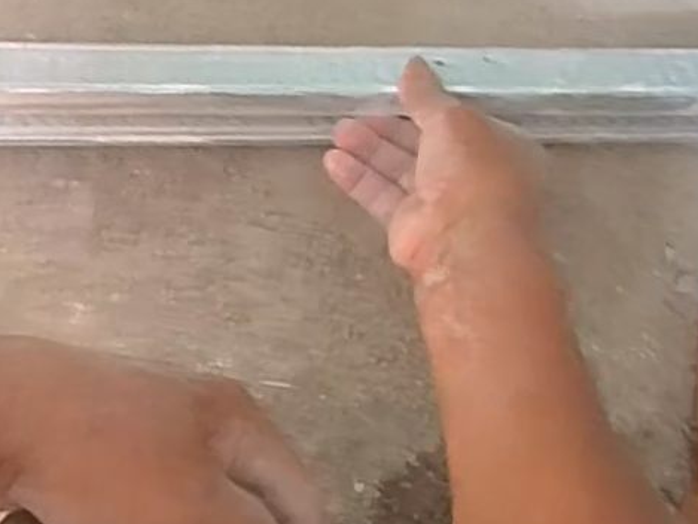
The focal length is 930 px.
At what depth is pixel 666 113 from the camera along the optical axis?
0.542 meters

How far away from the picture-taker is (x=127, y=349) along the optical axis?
51.5 cm

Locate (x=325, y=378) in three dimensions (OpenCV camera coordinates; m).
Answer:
(-0.015, 0.067, 0.536)

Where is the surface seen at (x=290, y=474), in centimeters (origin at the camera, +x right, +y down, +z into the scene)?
(-2.1, 7.2, 31.7)

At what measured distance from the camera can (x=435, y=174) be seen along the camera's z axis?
42.8 cm

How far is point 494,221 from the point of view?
40.3 cm

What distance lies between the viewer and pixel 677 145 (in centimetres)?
58.4

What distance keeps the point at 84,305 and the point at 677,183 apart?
0.366 m

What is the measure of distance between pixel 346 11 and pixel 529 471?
295mm

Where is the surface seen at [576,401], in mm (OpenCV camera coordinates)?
(87, 53, 367)

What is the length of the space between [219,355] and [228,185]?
0.097m

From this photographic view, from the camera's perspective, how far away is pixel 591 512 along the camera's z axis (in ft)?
1.108

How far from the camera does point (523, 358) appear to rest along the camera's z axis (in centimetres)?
37.7

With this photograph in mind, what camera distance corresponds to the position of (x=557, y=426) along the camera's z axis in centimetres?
35.8

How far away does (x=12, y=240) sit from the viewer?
1.648 ft
